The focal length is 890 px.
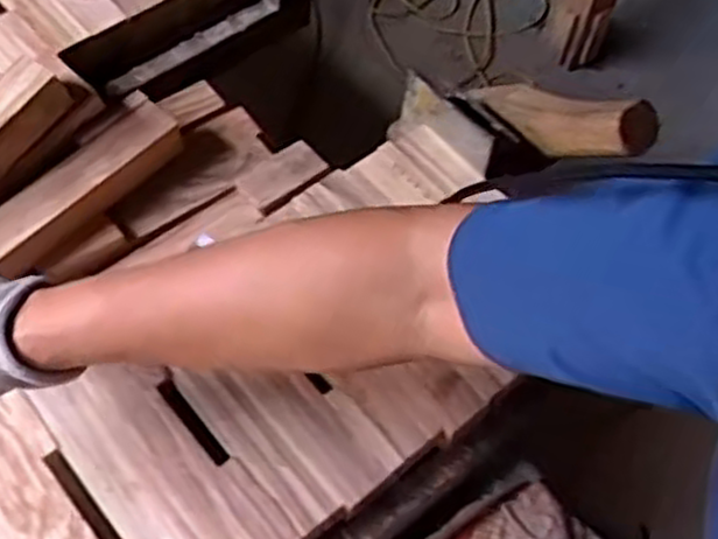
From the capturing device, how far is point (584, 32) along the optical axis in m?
1.877

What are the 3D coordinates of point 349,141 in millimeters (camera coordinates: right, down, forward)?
(-20, -257, 1790)

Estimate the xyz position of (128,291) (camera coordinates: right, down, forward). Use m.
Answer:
(-0.133, 0.012, 0.510)

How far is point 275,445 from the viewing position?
2.225ft

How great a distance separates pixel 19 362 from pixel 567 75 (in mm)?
1681

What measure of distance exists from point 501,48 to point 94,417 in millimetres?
1570

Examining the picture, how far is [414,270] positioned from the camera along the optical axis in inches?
18.02

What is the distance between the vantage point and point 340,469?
67.0cm

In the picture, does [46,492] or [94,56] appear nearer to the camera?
[46,492]

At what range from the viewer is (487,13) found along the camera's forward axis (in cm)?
205.3

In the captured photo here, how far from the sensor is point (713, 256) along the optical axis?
12.62 inches

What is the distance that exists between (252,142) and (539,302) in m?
0.543

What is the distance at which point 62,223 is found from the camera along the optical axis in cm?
77.6

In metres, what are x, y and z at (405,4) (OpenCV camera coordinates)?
(0.105, -0.606, 2.035)

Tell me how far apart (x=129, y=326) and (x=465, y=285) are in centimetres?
20.0

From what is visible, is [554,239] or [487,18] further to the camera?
[487,18]

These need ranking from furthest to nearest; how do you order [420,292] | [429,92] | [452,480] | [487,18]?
[487,18] → [429,92] → [452,480] → [420,292]

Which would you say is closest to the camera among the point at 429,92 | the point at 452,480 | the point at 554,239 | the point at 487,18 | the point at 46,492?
the point at 554,239

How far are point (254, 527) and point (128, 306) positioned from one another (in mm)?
227

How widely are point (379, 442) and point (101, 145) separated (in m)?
0.375

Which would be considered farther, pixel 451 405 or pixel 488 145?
pixel 488 145

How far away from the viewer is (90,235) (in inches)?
31.39

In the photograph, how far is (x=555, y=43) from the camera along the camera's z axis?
1978 mm
